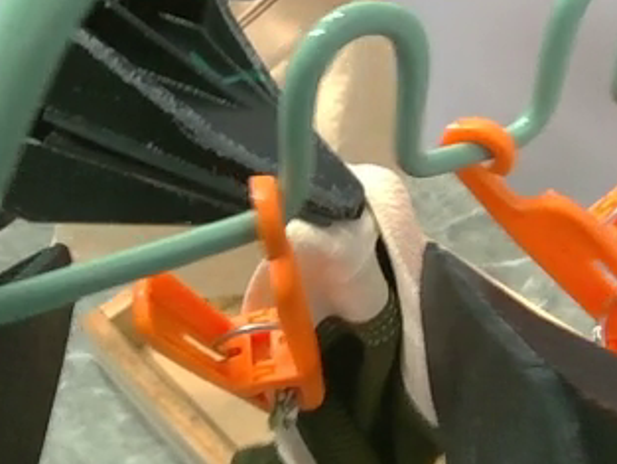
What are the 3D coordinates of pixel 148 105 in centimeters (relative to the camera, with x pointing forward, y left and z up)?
(15.3, 3.2, 2.5)

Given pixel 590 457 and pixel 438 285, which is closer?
pixel 590 457

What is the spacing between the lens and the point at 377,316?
16.2cm

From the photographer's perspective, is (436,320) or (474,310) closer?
(474,310)

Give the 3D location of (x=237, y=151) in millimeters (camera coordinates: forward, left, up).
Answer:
(154, 14, 16)

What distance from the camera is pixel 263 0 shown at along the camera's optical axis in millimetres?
438

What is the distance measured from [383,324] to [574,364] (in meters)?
0.072

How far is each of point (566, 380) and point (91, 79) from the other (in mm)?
110

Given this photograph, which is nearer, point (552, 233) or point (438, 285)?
point (438, 285)

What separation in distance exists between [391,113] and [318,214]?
0.338m

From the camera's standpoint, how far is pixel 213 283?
1.733ft

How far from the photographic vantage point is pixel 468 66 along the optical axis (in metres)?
0.648

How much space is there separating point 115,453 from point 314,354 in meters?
0.436

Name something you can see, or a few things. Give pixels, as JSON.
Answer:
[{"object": "orange clip", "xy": [278, 295]}]

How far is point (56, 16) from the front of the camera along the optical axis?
0.255 ft

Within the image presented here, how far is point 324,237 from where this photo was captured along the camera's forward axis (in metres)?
0.154

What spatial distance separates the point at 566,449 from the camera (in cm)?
7.7

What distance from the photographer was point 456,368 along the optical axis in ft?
0.399
